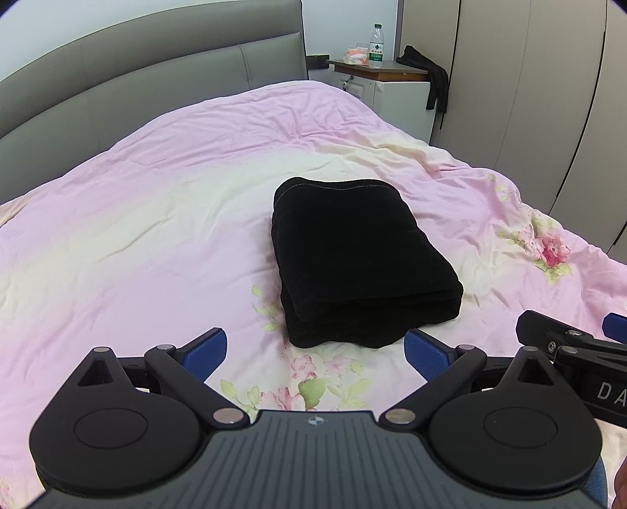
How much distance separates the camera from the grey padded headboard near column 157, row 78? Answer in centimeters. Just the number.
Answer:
82
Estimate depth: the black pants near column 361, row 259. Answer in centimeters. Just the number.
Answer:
39
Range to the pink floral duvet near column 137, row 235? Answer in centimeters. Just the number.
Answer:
49
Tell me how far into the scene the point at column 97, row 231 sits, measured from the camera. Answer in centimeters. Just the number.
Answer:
49
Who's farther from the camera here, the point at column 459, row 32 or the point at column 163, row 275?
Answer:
point at column 459, row 32
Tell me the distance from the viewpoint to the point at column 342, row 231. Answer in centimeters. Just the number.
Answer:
41
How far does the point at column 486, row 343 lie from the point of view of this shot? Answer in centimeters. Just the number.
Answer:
36
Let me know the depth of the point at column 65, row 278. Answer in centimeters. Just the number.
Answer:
40
